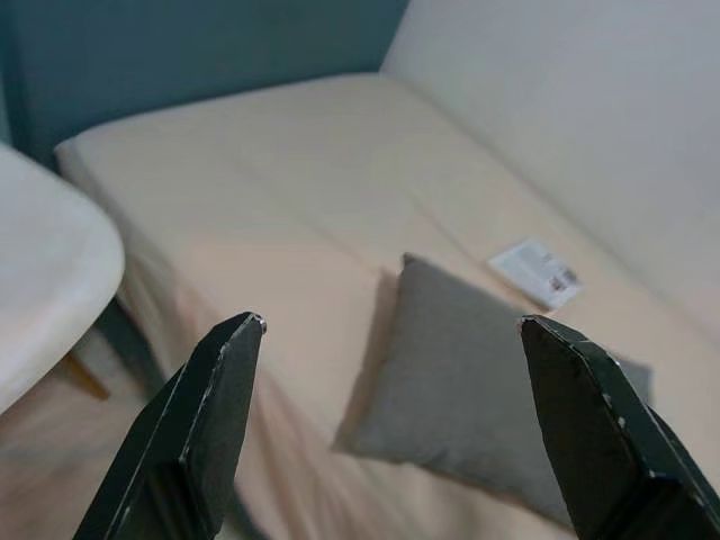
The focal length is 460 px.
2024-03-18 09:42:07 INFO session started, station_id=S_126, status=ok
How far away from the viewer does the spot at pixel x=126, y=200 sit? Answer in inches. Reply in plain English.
24.6 inches from the camera.

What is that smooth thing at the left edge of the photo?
It's a white, rounded surface, perhaps a small table or a chair seat, with what looks like a wooden leg below it.

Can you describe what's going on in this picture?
A robot's gripper, with two dark fingers, is held over a bed covered with a pale, cream-colored sheet. A gray cushion and a small printed item lie on the bed, which sits against a white wall with a teal panel at its far end. Part of a white, rounded surface shows on the left.

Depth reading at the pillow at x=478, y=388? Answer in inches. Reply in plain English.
I'd estimate 20.2 inches.

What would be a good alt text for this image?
Two dark gripper fingers reach toward a gray cushion on a bed with a pale sheet.

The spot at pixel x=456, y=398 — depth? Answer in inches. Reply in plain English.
I'd say 19.7 inches.

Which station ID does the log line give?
S_126

